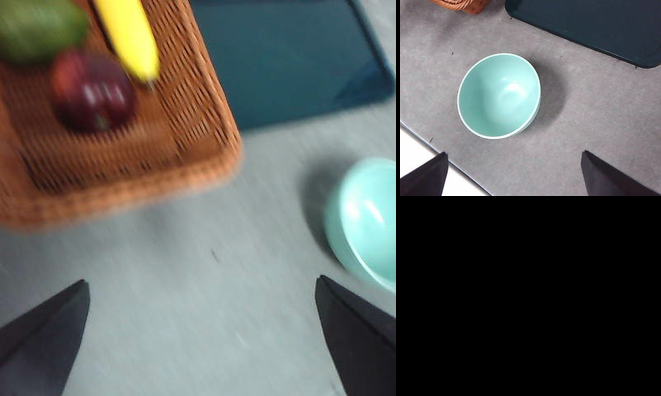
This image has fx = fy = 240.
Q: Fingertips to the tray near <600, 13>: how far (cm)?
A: 31.2 centimeters
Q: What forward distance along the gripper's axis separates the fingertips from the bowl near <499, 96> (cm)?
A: 24.8 centimeters
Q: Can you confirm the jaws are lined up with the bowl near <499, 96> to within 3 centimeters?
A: no
